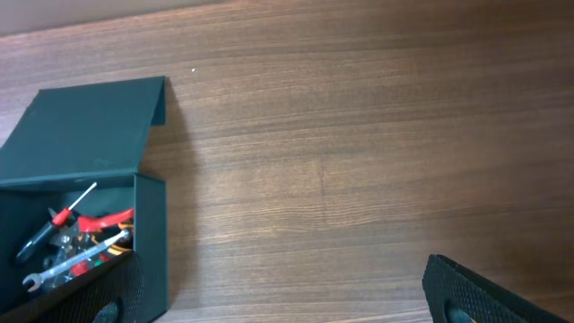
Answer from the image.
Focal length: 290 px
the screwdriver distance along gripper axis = 245 millimetres
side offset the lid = 276 millimetres left
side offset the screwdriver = 317 millimetres left
